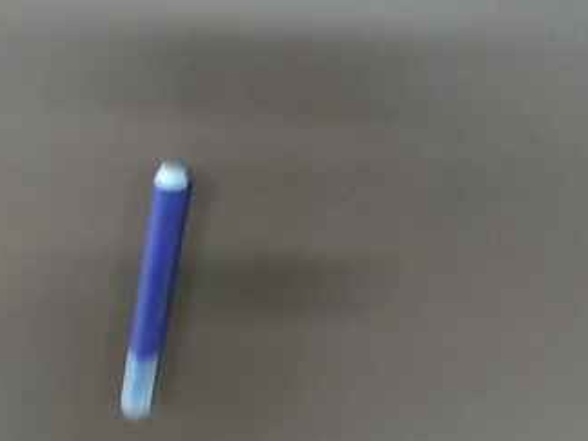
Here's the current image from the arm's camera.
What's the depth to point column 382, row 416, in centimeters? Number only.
35.9
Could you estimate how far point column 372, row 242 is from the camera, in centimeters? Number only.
32.4
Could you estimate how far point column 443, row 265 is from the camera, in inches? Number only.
12.9
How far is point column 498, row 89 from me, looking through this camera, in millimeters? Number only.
300
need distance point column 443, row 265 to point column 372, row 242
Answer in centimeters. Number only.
3.4
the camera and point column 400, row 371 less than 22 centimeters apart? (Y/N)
N
